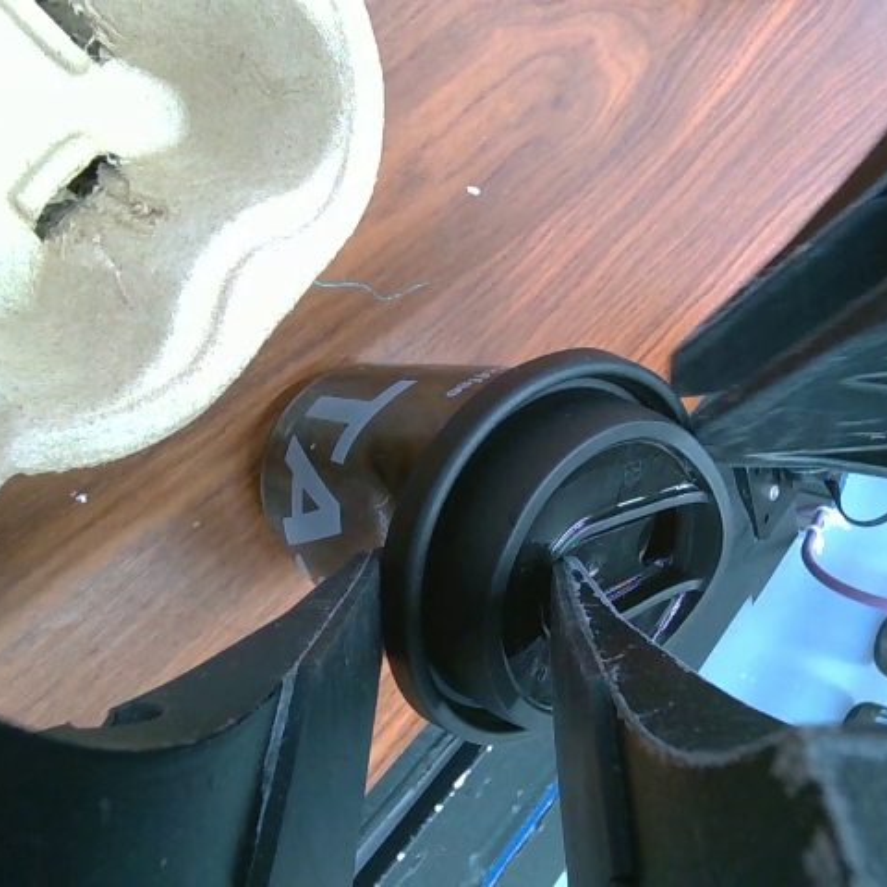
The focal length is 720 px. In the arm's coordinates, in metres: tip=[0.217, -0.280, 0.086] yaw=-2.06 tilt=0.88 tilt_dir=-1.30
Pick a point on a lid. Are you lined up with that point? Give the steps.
Lid: at (510, 462)
Going straight down, the gripper lands at: (463, 568)
Error right in the picture ≈ 0.003 m
Error up in the picture ≈ 0.024 m
Picture right, in the arm's axes = (cos(yaw), sin(yaw)) = (cos(-2.06), sin(-2.06)) = (-0.470, -0.883)
Picture up, in the arm's axes = (-sin(yaw), cos(yaw)) = (0.883, -0.470)
Move = error right · picture right + error up · picture up = 0.003 · (-0.470, -0.883) + 0.024 · (0.883, -0.470) = (0.020, -0.014) m
Goal = tip + move = (0.217, -0.280) + (0.020, -0.014) = (0.237, -0.294) m
Distance to move = √(0.020² + (-0.014)²) = 0.024 m
Lined up (within 0.02 m)? 0.024 ≥ 0.02, so no
